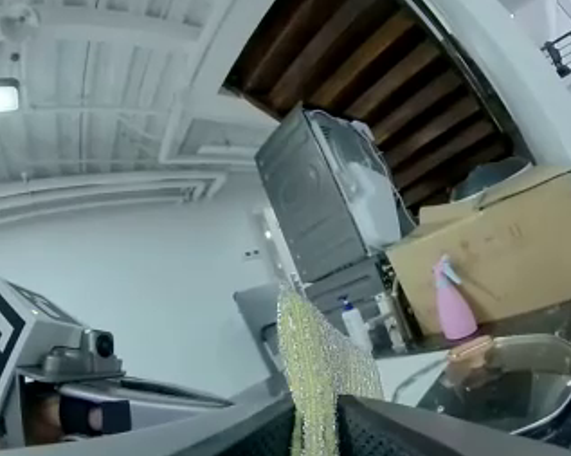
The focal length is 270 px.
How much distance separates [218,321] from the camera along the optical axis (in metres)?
2.443

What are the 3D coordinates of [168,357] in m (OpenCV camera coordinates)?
(-1.006, 1.051, 2.071)

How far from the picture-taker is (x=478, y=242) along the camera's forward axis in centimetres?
54.2

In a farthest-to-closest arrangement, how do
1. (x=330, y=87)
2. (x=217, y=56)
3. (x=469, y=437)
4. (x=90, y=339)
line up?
(x=330, y=87) > (x=217, y=56) > (x=90, y=339) > (x=469, y=437)

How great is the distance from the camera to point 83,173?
2350 millimetres

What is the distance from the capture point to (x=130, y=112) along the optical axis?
1.966 meters

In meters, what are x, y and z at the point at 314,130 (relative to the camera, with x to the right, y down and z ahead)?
(0.132, -0.476, 1.301)

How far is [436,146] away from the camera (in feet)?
7.316

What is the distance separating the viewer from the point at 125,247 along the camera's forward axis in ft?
7.756

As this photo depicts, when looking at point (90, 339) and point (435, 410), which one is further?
point (435, 410)

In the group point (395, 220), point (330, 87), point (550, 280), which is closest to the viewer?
point (550, 280)

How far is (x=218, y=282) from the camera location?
104.68 inches

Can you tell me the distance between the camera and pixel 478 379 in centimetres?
31.2

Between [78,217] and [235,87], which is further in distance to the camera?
[78,217]

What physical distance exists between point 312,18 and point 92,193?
2120 mm

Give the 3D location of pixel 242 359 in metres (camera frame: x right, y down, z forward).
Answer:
(-0.426, 1.204, 2.352)

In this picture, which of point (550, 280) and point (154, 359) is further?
point (154, 359)

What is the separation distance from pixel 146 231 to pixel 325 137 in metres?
2.019

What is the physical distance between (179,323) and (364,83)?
2.471 meters

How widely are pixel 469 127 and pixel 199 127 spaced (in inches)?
91.52

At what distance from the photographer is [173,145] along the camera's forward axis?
7.132 feet

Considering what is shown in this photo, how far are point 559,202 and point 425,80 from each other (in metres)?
1.810

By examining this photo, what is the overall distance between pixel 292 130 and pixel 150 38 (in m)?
1.047
